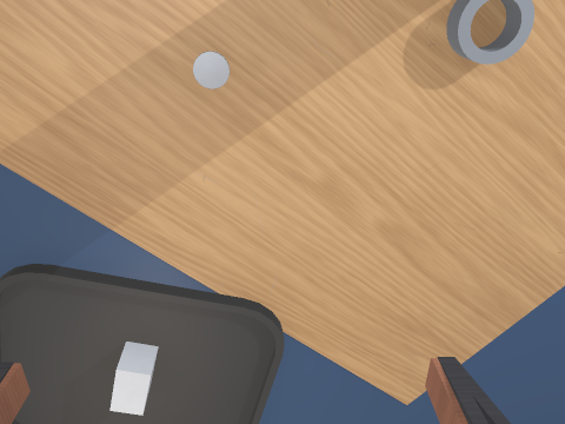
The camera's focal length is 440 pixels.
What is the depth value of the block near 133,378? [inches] approx. 15.1 in
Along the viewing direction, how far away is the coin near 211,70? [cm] approx. 30.1 cm
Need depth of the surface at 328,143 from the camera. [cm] approx. 33.2 cm
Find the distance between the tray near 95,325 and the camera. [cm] approx. 39.6 cm
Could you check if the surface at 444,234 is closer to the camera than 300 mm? no
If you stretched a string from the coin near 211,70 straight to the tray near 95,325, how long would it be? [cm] approx. 25.0 cm
